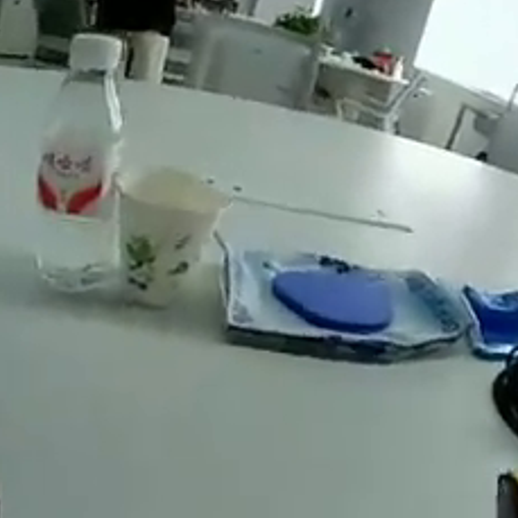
If I'm looking through this camera, how far away is the blue tissue pack @ 290,301 in cm? A rough figure will do. Use a full sentence.
Looking through the camera, the blue tissue pack @ 290,301 is about 37 cm away.
Does a 4 cm opening suffice to grasp the paper cup @ 170,211 across its width?
No.
What does the paper cup @ 170,211 measure lengthwise in cm? A rough figure will do. Use a full sentence.
The physical length of the paper cup @ 170,211 comes to roughly 9 cm.
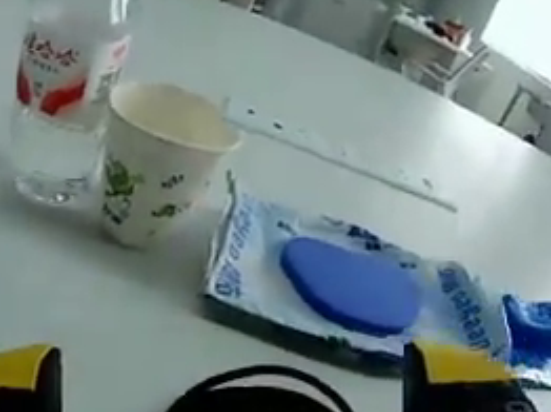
If I'm looking through this camera, how far away is the paper cup @ 150,175 in cm? A rough figure will do. Use a full sentence.
Looking through the camera, the paper cup @ 150,175 is about 22 cm away.
